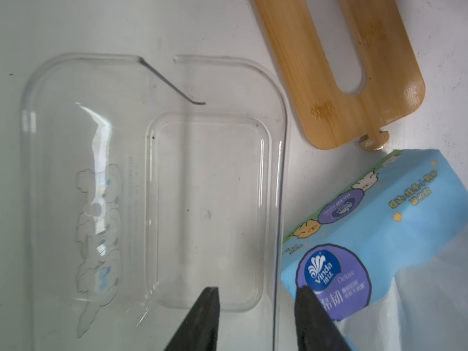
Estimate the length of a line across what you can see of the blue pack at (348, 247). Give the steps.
True size ≈ 12.3 cm
Edge pixels: (284, 285), (460, 181)
Size in pixels = √((460 − 284)² + (285 − 181)²) = 204 px
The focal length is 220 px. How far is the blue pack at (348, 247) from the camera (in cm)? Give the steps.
Distance = focal length × true size / size in pixels = 220 × 12.3 / 204 = 13.3 cm
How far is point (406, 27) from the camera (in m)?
0.198
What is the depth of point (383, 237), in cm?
13.7
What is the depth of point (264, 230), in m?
0.208
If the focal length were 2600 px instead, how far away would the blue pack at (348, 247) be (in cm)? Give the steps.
Distance = focal length × true size / size in pixels = 2600 × 12.3 / 204 = 156.8 cm
